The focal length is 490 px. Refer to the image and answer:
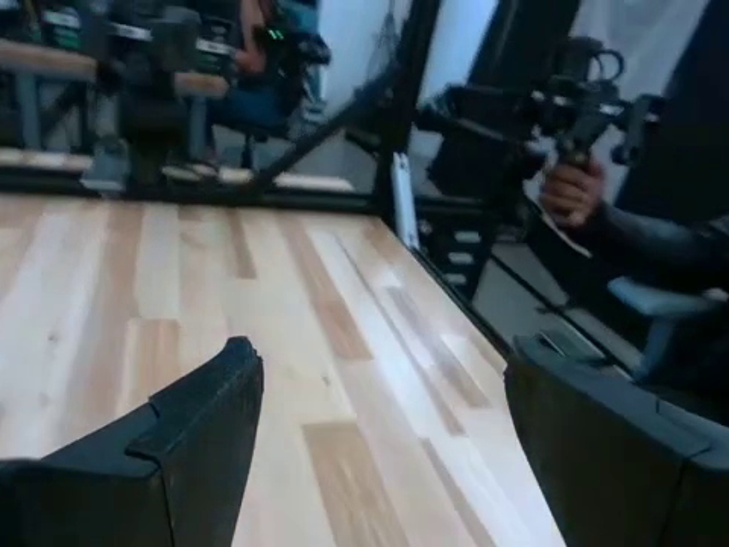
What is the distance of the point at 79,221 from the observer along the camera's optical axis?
0.591 m

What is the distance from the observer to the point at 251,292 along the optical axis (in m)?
0.531

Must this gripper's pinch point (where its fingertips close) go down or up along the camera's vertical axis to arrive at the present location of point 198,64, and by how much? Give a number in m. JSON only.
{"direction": "up", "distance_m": 0.242}

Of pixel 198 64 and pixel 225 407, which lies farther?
pixel 198 64

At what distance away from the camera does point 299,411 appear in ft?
1.275

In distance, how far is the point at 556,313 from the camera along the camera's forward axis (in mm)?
2525

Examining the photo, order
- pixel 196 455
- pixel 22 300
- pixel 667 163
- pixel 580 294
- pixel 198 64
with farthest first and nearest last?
pixel 580 294
pixel 667 163
pixel 198 64
pixel 22 300
pixel 196 455

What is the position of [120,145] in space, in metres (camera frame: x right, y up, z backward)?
(-0.352, 0.185, -0.689)

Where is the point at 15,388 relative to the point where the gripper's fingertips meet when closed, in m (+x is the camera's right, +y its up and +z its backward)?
(-0.260, -0.064, -0.233)

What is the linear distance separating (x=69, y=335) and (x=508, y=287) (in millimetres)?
2500

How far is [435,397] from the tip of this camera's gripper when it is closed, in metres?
0.346

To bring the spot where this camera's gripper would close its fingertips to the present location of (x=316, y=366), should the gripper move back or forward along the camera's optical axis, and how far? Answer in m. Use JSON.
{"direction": "forward", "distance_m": 0.333}

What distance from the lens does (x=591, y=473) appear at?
0.077m

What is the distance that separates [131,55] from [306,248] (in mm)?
301

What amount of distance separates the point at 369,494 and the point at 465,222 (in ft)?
2.056

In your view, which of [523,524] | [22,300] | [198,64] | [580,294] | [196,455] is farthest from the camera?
[580,294]

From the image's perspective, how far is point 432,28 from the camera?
2.329 feet

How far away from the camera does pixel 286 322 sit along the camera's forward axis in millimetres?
495

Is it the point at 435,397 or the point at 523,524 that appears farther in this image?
the point at 435,397

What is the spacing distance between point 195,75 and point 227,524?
20.77 inches

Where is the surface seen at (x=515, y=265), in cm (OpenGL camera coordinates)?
(89.3, 4.9, -297.9)

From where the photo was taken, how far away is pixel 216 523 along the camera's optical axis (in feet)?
0.251

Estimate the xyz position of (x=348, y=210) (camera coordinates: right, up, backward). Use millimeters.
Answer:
(-27, 103, -809)

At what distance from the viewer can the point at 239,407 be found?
0.281ft

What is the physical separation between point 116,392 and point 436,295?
1.252ft

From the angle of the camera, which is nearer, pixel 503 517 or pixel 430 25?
pixel 503 517

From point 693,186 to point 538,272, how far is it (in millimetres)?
1042
